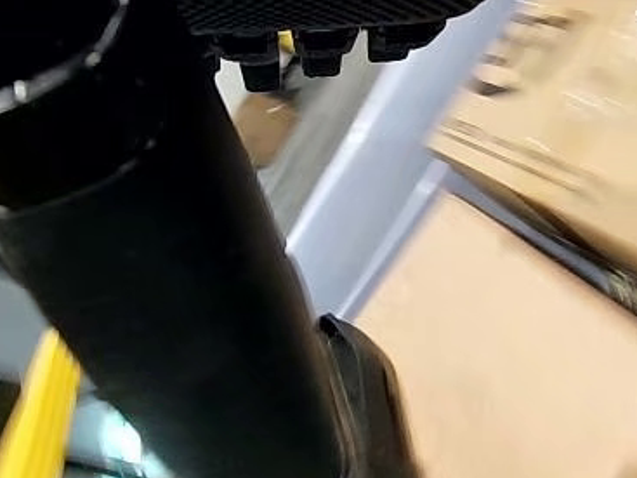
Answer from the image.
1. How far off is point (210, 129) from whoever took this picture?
The depth is 6.3 cm.
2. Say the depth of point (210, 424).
Depth: 8.3 cm.
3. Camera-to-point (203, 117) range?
The depth is 6.1 cm.
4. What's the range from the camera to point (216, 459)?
8.8 cm, roughly.
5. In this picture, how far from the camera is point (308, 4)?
That's 6.8 cm.
